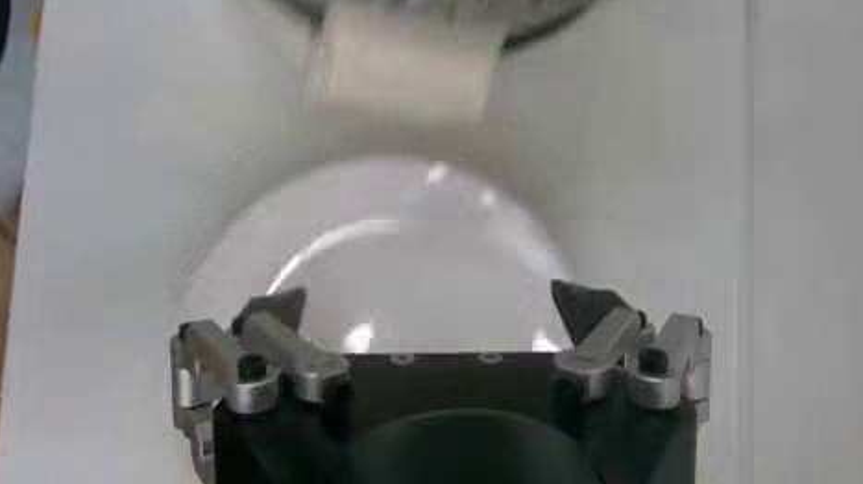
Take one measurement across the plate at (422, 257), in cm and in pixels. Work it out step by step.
Actual size ≈ 26.1 cm
Edges: (213, 254), (559, 254)
Apparent size = 559 - 213 = 346 px
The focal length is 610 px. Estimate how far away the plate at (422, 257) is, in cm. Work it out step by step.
Distance from the camera = focal length · actual size / apparent size = 610 · 26.1 / 346 = 46.0 cm
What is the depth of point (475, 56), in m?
0.295
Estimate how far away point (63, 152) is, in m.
0.441
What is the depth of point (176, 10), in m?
0.464
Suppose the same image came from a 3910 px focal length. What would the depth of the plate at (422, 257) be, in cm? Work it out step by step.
Distance from the camera = focal length · actual size / apparent size = 3910 · 26.1 / 346 = 294.9 cm
